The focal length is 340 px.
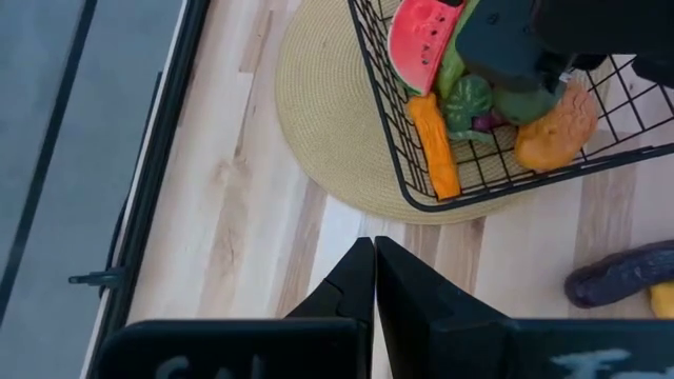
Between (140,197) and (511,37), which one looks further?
(140,197)

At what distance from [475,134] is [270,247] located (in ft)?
0.86

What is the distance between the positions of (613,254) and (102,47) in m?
2.08

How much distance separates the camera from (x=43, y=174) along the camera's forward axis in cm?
160.7

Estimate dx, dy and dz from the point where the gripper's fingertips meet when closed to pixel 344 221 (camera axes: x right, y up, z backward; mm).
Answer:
(-5, -14, -282)

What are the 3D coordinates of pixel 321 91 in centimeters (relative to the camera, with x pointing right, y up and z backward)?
(-2.3, 12.5, -42.0)

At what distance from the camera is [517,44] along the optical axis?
191 millimetres

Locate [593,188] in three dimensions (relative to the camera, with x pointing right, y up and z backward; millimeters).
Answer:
(257, 4, -343)

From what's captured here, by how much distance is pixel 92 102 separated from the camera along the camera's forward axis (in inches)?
63.13

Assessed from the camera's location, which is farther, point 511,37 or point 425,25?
point 425,25

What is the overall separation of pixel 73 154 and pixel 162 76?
1517mm

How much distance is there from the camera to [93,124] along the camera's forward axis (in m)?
1.58

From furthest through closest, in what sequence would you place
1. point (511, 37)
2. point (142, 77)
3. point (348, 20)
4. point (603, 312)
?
1. point (142, 77)
2. point (348, 20)
3. point (603, 312)
4. point (511, 37)

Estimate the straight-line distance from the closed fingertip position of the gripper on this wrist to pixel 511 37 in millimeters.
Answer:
162

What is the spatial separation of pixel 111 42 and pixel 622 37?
204.3 cm

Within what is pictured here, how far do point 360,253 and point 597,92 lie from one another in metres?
0.39

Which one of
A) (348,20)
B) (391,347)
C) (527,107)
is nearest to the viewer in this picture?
(391,347)

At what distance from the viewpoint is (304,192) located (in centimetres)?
40.7

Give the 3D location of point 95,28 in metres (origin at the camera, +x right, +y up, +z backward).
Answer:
(-1.210, 0.810, -1.666)

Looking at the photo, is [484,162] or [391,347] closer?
[391,347]

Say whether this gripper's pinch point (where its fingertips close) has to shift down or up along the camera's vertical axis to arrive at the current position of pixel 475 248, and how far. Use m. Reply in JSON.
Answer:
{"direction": "down", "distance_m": 0.040}

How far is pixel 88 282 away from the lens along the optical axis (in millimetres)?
409

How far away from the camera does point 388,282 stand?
0.08 metres

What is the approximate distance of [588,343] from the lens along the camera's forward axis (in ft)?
0.12

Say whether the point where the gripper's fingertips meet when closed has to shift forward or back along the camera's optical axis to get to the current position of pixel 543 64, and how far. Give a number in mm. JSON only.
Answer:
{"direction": "forward", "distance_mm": 82}

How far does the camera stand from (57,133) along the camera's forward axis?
162.3 centimetres

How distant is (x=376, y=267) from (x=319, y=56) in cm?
39.2
